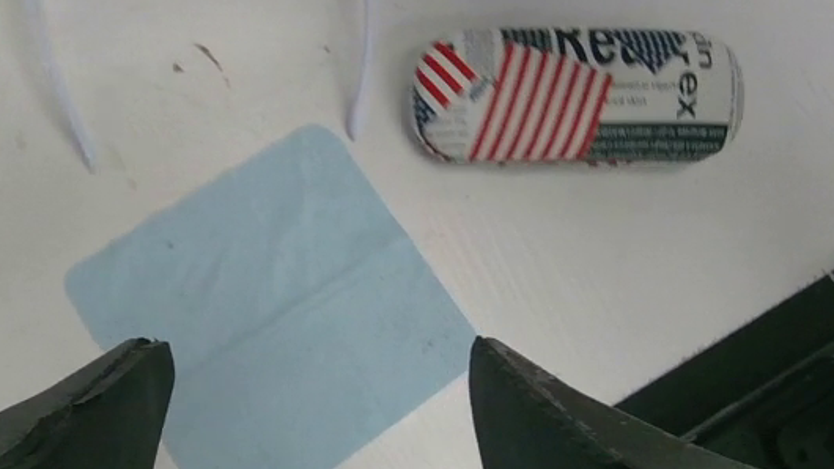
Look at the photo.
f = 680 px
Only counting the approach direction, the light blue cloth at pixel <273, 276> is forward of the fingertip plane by 113 mm.
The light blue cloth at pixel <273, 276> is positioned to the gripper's left.
